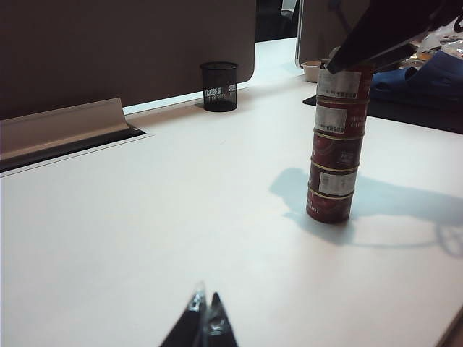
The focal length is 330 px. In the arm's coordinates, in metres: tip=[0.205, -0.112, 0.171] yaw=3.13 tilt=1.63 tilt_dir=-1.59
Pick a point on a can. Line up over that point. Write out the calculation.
Can: at (338, 117)
Spot straight below the gripper: below the picture
Offset right in the picture ≈ 0.107 m
Offset up in the picture ≈ 0.250 m
Picture right, in the arm's axes = (cos(yaw), sin(yaw)) = (cos(3.13), sin(3.13)) = (-1.000, 0.012)
Picture up, in the arm's axes = (-sin(yaw), cos(yaw)) = (-0.012, -1.000)
Move = offset right × picture right + offset up × picture up = 0.107 × (-1.000, 0.012) + 0.250 × (-0.012, -1.000) = (-0.110, -0.249) m
Target = tip + move = (0.205, -0.112) + (-0.110, -0.249) = (0.095, -0.361) m
Length of the move = √((-0.110)² + (-0.249)²) = 0.272 m
Lined up already (within 0.02 m)? 0.272 ≥ 0.02, so no
